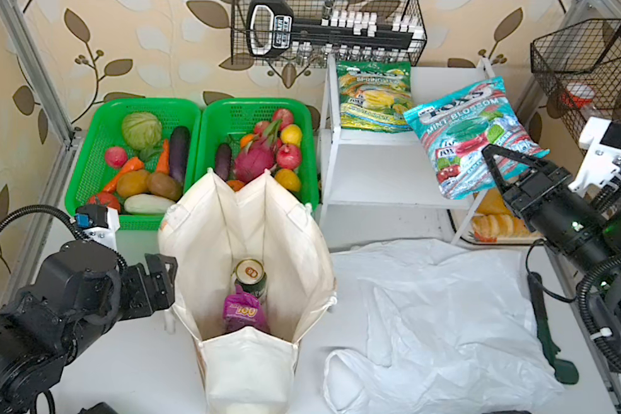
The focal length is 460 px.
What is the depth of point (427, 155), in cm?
63.0
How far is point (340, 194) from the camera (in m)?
0.900
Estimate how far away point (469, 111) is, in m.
0.614
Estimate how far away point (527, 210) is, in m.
0.510
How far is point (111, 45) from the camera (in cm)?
106.6
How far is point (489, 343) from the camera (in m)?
0.849
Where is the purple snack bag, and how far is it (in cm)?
(240, 309), 78.3 cm
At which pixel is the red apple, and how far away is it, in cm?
(289, 155), 108.4 cm
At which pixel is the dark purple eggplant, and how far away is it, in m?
(179, 138), 1.163 m
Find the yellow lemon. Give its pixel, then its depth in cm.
(290, 134), 111.4 cm
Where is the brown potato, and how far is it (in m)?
(161, 185), 1.035 m
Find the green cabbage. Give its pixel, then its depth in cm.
(142, 130), 113.0 cm
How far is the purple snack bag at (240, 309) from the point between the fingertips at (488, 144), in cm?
45.9
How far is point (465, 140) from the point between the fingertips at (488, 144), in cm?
2.7
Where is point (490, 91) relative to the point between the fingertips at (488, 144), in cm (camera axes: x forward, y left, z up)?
4.5, -2.5, 7.6
